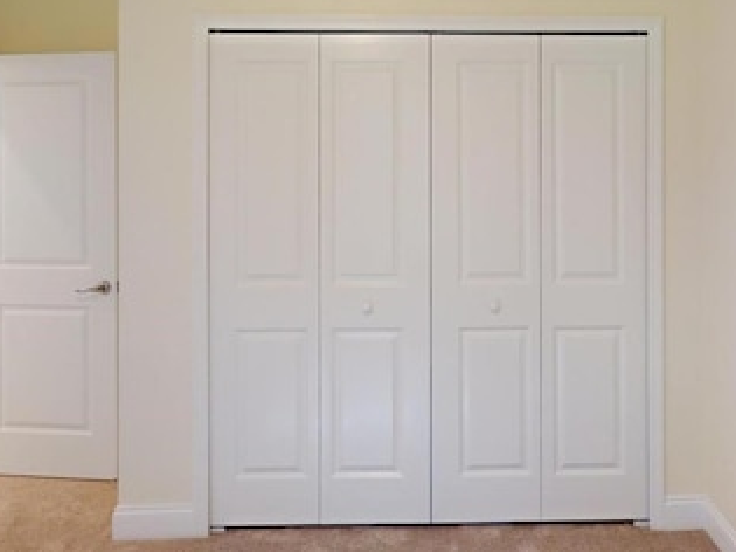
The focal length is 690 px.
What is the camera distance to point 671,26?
264cm

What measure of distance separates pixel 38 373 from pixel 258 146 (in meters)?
1.66

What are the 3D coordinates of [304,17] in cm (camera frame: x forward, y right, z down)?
(272, -25, -104)

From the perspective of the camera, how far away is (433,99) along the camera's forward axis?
8.98 ft

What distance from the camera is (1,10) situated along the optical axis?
3.54m

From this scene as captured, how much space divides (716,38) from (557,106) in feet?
2.10

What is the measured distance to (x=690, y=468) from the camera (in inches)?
109

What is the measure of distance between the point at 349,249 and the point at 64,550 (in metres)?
1.61

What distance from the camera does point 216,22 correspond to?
2.73m

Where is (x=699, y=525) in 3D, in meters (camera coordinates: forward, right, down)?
(2.75, 1.36, 1.01)

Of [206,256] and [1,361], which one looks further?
[1,361]

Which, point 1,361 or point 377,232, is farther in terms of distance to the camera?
point 1,361

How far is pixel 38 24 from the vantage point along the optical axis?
11.6 feet

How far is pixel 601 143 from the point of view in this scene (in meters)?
2.71

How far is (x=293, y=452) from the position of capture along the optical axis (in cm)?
290

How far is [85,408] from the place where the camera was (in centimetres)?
346

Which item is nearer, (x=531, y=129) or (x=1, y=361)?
(x=531, y=129)

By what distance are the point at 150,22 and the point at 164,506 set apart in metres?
1.93

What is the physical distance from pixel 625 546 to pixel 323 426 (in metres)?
1.27

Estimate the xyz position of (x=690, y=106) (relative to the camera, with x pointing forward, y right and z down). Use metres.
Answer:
(2.66, 1.31, -0.69)

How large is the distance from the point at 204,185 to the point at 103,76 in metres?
0.97
